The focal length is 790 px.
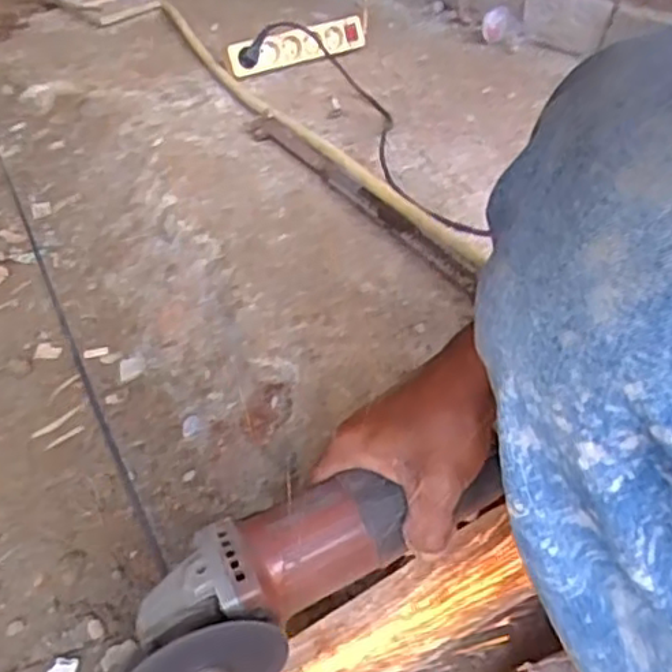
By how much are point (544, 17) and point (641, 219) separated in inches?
55.16

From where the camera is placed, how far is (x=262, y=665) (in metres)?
0.454

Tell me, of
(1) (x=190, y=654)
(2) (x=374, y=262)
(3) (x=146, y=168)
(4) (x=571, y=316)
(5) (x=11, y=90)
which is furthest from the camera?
(5) (x=11, y=90)

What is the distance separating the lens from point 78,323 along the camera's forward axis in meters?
0.944

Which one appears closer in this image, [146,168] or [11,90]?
[146,168]

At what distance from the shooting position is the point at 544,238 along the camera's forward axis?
21.5 cm

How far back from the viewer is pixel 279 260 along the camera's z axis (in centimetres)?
90.8

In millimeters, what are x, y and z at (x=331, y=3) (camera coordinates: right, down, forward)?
(-11, -711, 1676)

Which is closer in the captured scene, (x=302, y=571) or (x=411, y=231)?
(x=302, y=571)

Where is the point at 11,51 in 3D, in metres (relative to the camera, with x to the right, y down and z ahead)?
(-0.642, -0.564, 1.525)

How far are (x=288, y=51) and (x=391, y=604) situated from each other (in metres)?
1.130

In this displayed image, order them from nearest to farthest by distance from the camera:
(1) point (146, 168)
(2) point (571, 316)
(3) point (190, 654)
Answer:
1. (2) point (571, 316)
2. (3) point (190, 654)
3. (1) point (146, 168)

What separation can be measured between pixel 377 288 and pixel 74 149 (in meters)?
0.664

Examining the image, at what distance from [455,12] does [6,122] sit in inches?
36.89

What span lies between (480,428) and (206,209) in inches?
25.15

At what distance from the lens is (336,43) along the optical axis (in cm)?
145.0

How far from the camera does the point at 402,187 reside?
3.448ft

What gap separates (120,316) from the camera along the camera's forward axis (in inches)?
36.94

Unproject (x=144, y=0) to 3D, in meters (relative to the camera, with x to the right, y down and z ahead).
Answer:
(-0.431, -0.753, 1.743)

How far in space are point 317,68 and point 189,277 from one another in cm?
66.7

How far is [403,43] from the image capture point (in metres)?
1.555

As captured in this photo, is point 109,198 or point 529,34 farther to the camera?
point 529,34

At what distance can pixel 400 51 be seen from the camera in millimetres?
1512
